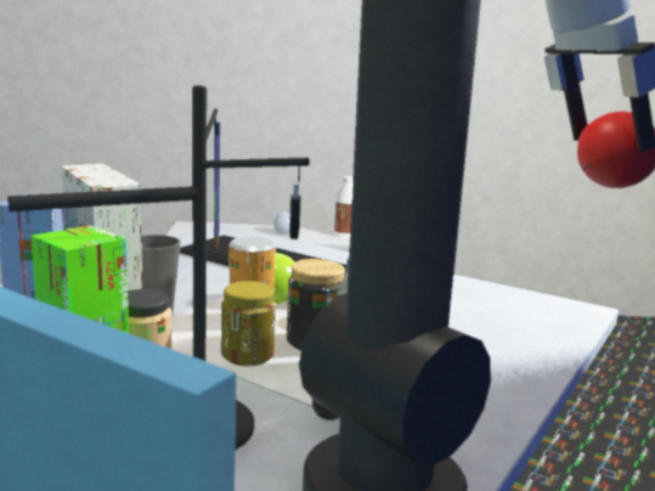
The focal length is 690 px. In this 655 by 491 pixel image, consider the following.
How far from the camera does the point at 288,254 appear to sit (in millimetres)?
1303

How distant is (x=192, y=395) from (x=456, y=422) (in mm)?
389

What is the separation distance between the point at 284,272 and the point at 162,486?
0.819 metres

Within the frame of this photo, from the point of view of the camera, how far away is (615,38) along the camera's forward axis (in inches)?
26.29

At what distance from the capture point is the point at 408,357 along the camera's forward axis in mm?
525

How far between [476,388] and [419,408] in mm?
71

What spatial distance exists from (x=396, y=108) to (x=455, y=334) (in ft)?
0.589

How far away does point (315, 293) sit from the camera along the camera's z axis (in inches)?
35.04

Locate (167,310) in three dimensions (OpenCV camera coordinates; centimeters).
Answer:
(-19.6, 8.0, 83.1)

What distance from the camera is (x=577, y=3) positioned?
26.17 inches

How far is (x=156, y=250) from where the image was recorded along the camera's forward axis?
970mm

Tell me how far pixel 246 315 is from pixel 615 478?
191.3 centimetres

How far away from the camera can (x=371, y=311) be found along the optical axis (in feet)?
1.772

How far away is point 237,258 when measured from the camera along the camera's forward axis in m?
0.958

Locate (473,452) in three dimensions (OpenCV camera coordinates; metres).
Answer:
(0.149, 0.213, 0.718)

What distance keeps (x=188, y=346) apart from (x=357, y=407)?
1.371ft

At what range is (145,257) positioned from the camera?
0.971 metres

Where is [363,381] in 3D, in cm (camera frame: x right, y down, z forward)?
(2.8, 10.6, 54.3)
